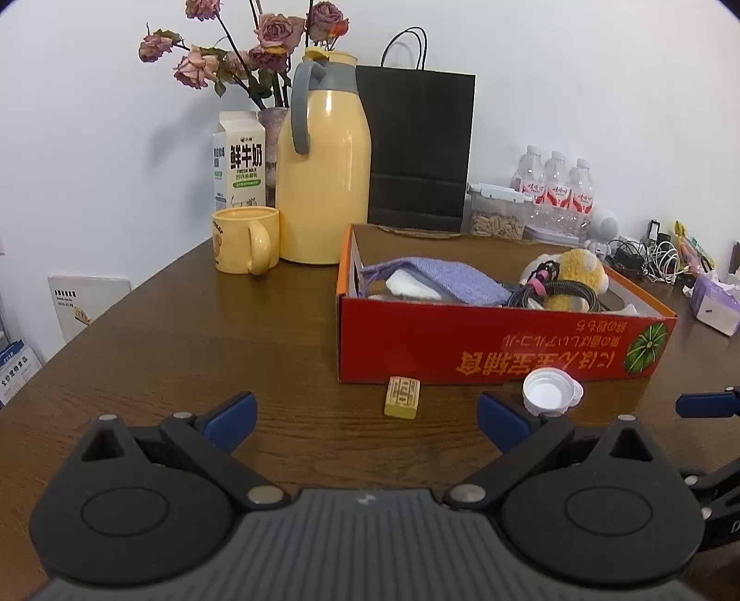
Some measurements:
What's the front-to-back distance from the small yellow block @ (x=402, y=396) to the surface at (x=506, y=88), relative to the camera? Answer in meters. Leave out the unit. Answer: 0.342
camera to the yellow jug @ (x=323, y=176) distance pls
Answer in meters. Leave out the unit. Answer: 0.432
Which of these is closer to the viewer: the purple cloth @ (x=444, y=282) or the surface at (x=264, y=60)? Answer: purple cloth @ (x=444, y=282)
